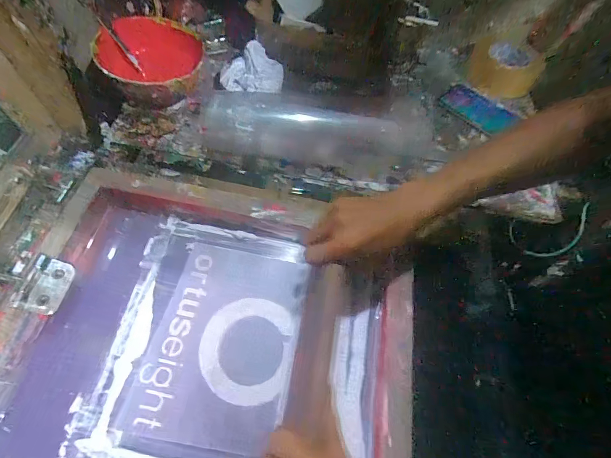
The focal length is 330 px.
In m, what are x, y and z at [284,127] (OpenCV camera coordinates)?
(-0.033, -0.159, 0.500)

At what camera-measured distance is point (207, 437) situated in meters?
0.351

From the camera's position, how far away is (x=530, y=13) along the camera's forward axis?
23.90 inches

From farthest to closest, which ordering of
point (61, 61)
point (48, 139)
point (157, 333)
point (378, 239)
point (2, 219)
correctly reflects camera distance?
point (48, 139), point (61, 61), point (2, 219), point (157, 333), point (378, 239)

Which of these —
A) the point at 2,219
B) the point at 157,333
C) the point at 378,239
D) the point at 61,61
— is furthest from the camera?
the point at 61,61

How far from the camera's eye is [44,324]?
1.210ft

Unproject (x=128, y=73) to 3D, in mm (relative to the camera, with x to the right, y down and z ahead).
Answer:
(-321, -283, 566)

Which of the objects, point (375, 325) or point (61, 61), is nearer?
point (375, 325)

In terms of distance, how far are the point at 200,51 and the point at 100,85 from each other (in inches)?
8.26

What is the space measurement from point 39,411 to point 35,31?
0.569m

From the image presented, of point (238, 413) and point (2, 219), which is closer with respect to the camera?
point (238, 413)

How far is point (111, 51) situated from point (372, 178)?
49.4 centimetres

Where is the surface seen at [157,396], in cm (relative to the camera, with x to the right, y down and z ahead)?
(-16.4, 18.4, 36.3)

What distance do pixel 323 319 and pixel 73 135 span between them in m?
0.641

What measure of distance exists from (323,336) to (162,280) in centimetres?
21.8

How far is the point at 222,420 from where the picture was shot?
0.359 meters

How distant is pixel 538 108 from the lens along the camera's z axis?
605mm

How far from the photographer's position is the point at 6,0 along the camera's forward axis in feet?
1.534

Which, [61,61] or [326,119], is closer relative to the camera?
[326,119]

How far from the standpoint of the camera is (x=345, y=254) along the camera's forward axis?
34.1 centimetres

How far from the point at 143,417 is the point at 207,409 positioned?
0.067 m

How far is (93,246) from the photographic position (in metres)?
0.416

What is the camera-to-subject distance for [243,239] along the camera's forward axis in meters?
0.456
